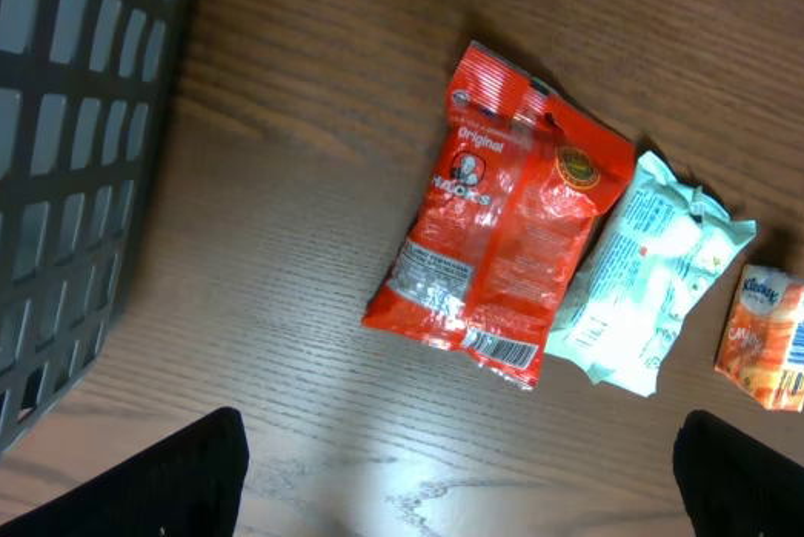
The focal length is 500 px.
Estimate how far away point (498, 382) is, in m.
0.324
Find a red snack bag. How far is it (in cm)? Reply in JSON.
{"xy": [534, 170], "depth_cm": 26.0}
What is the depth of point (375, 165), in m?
0.287
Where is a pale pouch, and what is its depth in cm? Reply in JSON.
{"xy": [671, 245], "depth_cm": 28.4}
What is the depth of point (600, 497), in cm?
34.9
